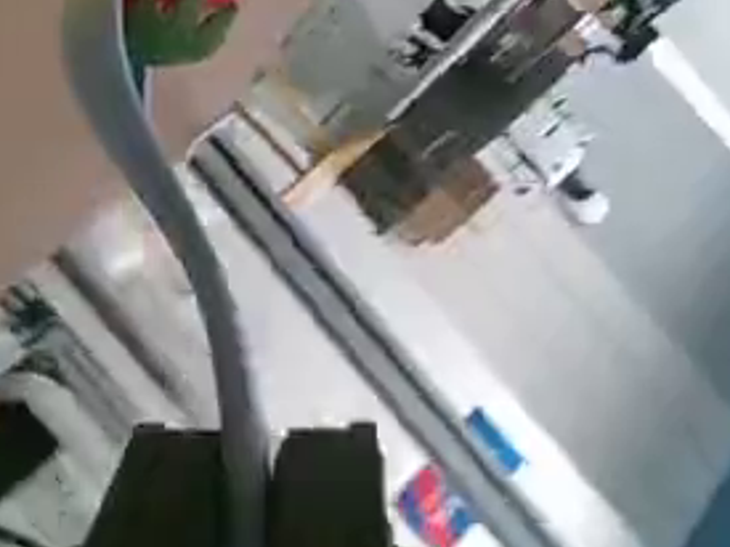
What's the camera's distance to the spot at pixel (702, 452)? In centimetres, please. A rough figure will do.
549 centimetres.
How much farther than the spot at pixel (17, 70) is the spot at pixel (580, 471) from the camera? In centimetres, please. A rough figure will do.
467 centimetres.
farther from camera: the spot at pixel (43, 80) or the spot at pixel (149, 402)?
The spot at pixel (149, 402).
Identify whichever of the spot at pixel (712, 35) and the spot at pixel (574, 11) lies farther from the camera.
The spot at pixel (712, 35).
